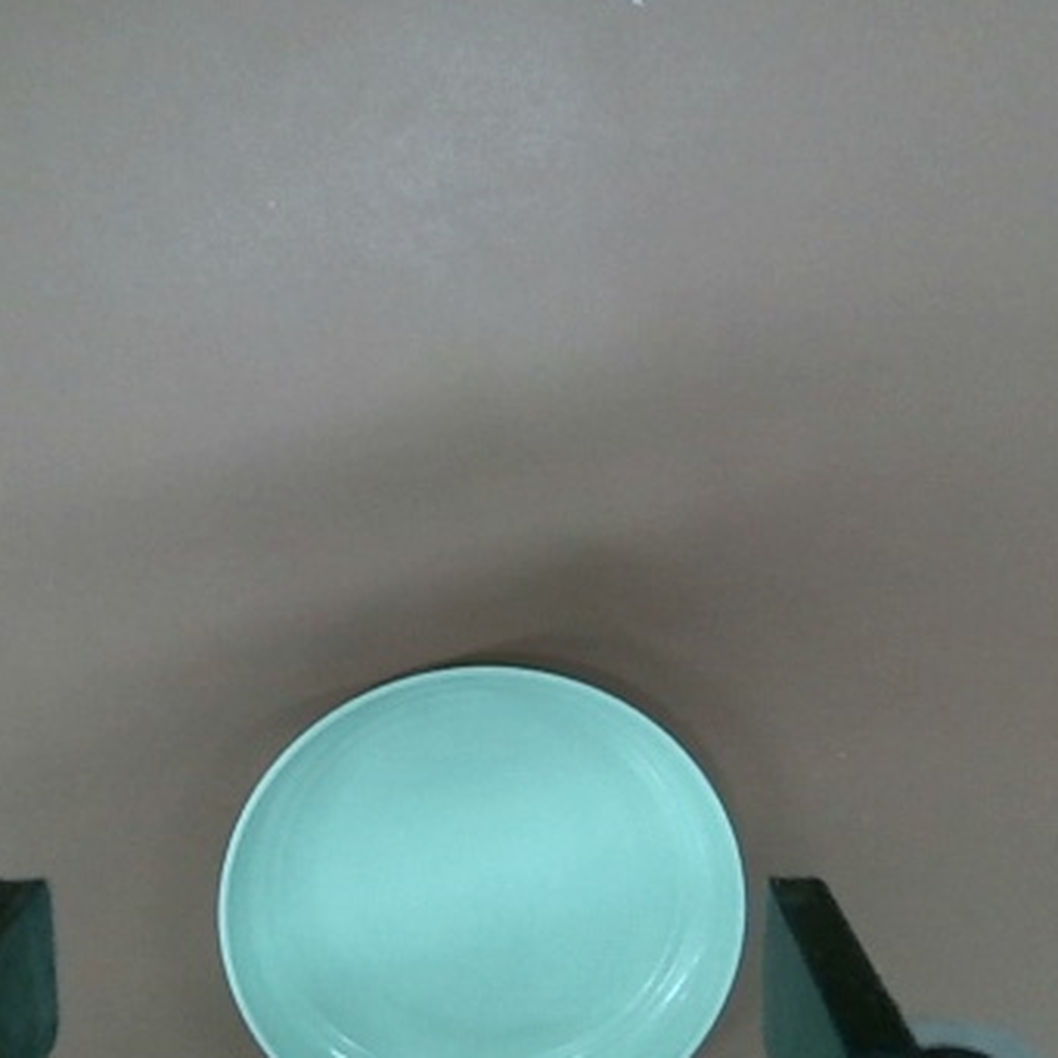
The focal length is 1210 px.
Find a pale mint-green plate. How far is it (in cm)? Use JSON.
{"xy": [482, 916], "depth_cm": 47.1}
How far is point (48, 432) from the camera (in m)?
0.445
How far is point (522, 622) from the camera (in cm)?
46.0
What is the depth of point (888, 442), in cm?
45.3
